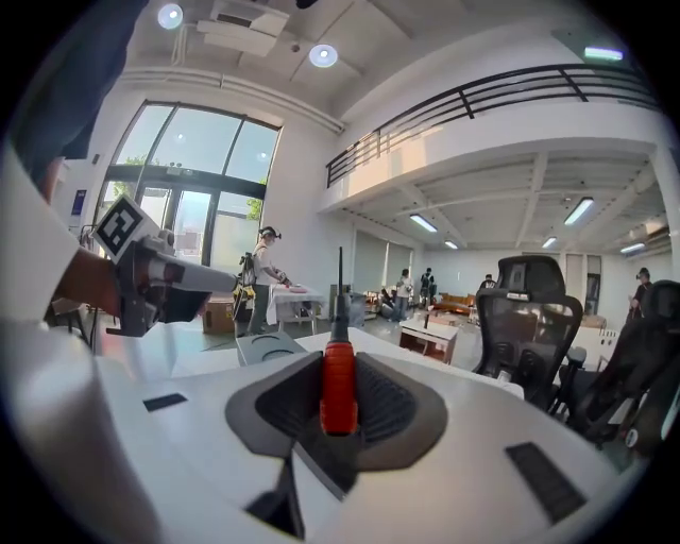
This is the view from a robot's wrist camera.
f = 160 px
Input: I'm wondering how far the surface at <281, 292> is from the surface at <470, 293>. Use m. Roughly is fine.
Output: 6.3
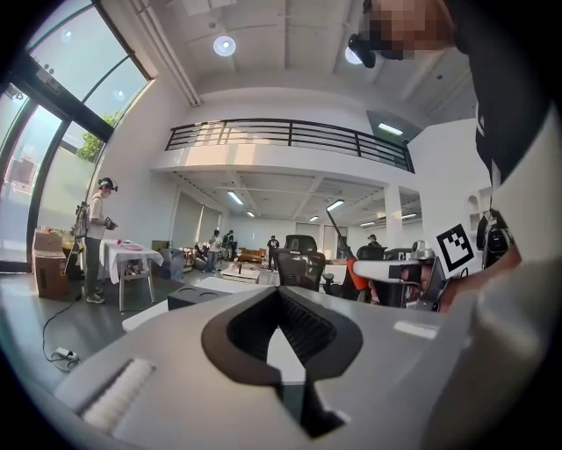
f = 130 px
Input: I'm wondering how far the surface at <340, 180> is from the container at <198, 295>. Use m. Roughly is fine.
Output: 3.5
